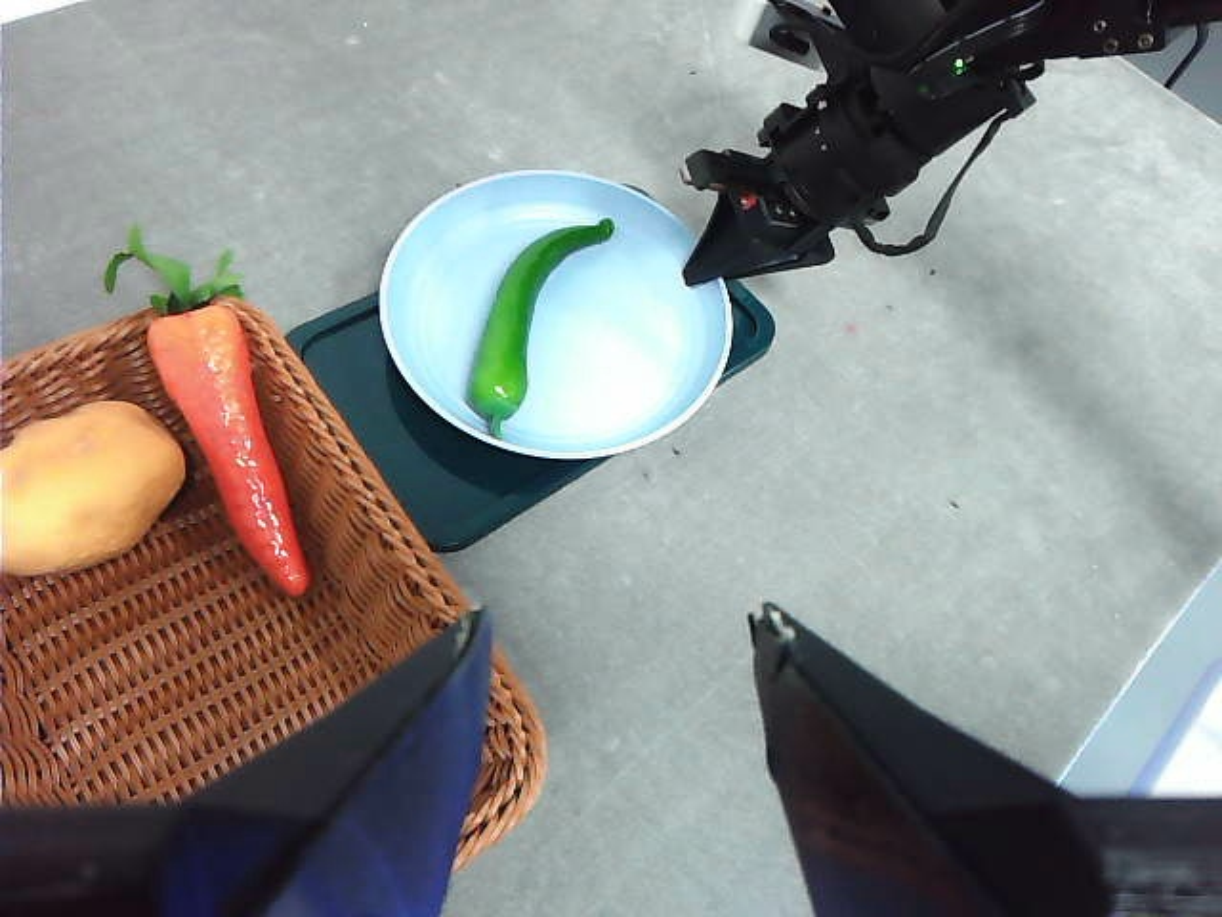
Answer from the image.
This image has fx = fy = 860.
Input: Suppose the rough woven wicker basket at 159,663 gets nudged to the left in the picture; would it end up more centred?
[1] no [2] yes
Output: 1
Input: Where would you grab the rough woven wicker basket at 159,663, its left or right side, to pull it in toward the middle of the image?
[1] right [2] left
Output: 1
